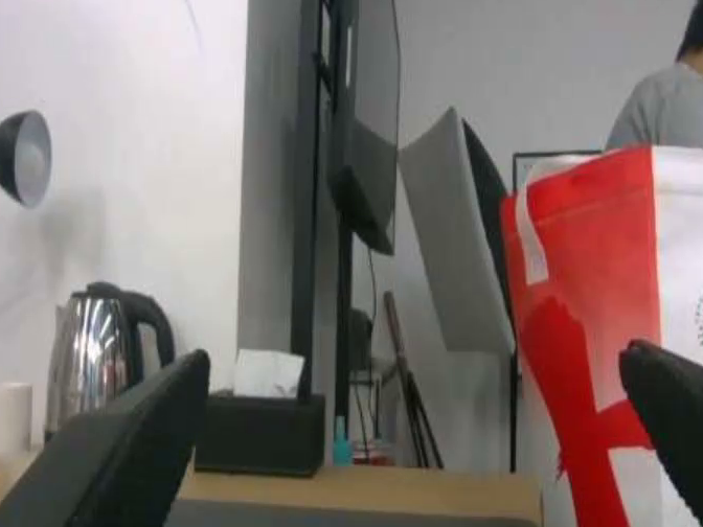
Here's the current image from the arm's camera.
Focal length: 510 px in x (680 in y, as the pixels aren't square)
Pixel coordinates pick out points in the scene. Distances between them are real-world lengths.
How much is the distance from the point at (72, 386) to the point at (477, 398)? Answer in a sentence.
I get 2.97 m.
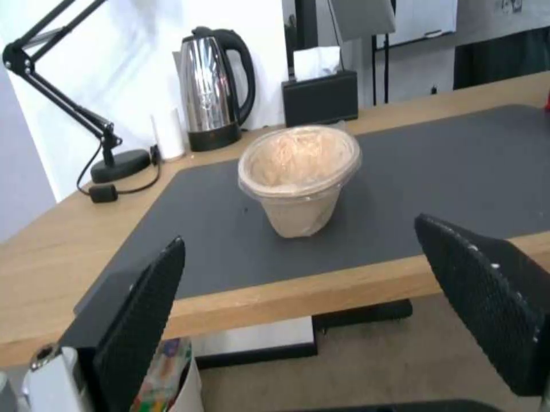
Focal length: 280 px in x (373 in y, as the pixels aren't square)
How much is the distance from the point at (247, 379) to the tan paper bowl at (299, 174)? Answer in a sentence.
I get 0.97 m.
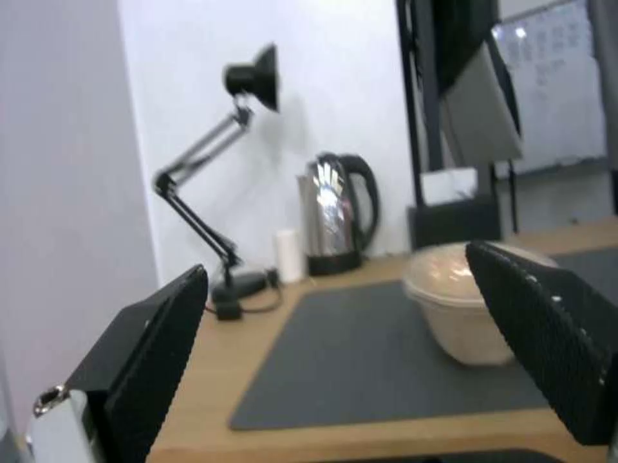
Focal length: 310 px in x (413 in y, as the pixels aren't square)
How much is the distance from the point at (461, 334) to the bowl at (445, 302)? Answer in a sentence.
I get 0.04 m.
